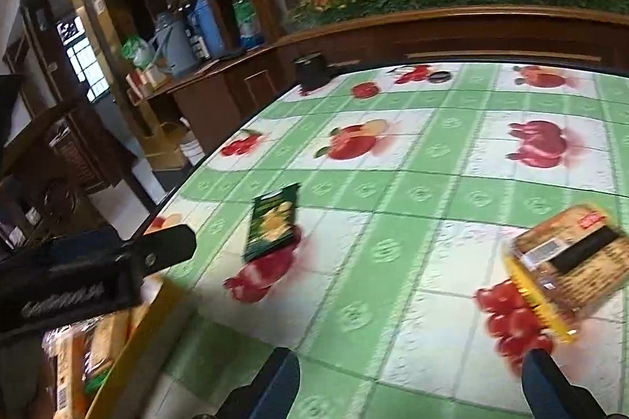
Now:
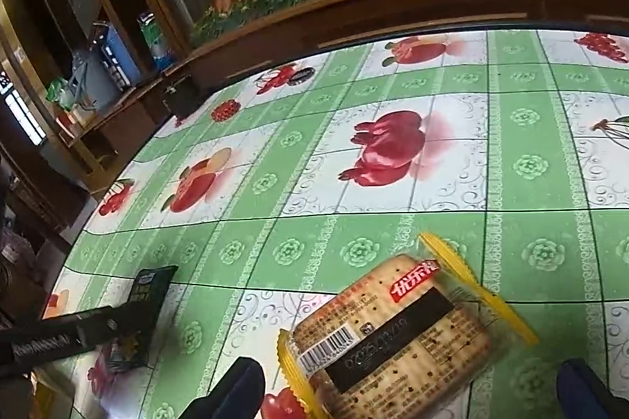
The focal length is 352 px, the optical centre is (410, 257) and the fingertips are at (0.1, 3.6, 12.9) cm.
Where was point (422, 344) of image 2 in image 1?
[605, 253]
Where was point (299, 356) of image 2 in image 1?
[523, 255]
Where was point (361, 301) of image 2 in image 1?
[561, 226]
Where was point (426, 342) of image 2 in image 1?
[607, 252]
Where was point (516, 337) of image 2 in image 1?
out of view
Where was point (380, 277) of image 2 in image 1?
[569, 216]
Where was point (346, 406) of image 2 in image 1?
[565, 283]
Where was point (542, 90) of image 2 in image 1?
out of view
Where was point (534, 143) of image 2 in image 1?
out of view
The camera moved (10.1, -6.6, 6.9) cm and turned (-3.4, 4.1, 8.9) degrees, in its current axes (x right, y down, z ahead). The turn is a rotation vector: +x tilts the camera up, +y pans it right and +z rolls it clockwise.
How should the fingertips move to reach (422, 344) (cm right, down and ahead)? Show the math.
Same point in image 1: (605, 253)
Lens distortion: too large to triangulate
Estimated depth ≈ 13.5 cm
Right of the camera = (x - centre x) · depth / focal length = (422 - 410) · 13.5 / 352 = 0.5 cm
Down from the camera = (y - centre y) · depth / focal length = (344 - 257) · 13.5 / 352 = 3.3 cm
From the fingertips = (right, down, depth) - fingertips = (0.5, 3.3, 13.5) - (0.1, 3.6, 12.9) = (0.4, -0.3, 0.6) cm
Between the fingers? maybe
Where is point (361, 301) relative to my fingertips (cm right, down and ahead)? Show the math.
Same point in image 1: (561, 226)
Lens distortion: too large to triangulate
Estimated depth ≈ 15.3 cm
Right of the camera = (x - centre x) · depth / focal length = (361 - 410) · 15.3 / 352 = -2.1 cm
Down from the camera = (y - centre y) · depth / focal length = (301 - 257) · 15.3 / 352 = 1.9 cm
From the fingertips = (right, down, depth) - fingertips = (-2.1, 1.9, 15.3) - (0.1, 3.6, 12.9) = (-2.2, -1.7, 2.4) cm
Between the fingers? no
